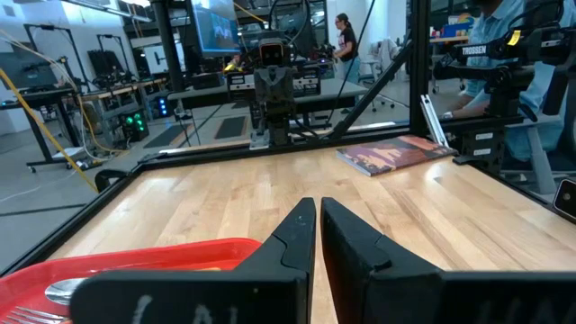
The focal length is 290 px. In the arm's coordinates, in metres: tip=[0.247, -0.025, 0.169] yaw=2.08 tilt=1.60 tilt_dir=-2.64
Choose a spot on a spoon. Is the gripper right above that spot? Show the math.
Spoon: at (58, 292)
Spot straight below the gripper: below the picture
Error right in the picture ≈ -0.298 m
Error up in the picture ≈ 0.171 m
Picture right, in the arm's axes = (cos(yaw), sin(yaw)) = (cos(2.08), sin(2.08)) = (-0.487, 0.873)
Picture up, in the arm's axes = (-sin(yaw), cos(yaw)) = (-0.873, -0.487)
Move = error right · picture right + error up · picture up = -0.298 · (-0.487, 0.873) + 0.171 · (-0.873, -0.487) = (-0.004, -0.343) m
New position = tip + move = (0.247, -0.025) + (-0.004, -0.343) = (0.243, -0.368) m
Distance to move = √((-0.004)² + (-0.343)²) = 0.343 m
Lined up (within 0.02 m)? 0.343 ≥ 0.02, so no
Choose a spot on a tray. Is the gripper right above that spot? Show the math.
Tray: at (219, 255)
Spot straight below the gripper: below the picture
Error right in the picture ≈ -0.126 m
Error up in the picture ≈ 0.231 m
Picture right, in the arm's axes = (cos(yaw), sin(yaw)) = (cos(2.08), sin(2.08)) = (-0.487, 0.873)
Picture up, in the arm's axes = (-sin(yaw), cos(yaw)) = (-0.873, -0.487)
Move = error right · picture right + error up · picture up = -0.126 · (-0.487, 0.873) + 0.231 · (-0.873, -0.487) = (-0.140, -0.222) m
New position = tip + move = (0.247, -0.025) + (-0.140, -0.222) = (0.107, -0.247) m
Distance to move = √((-0.140)² + (-0.222)²) = 0.262 m
Lined up (within 0.02 m)? 0.262 ≥ 0.02, so no
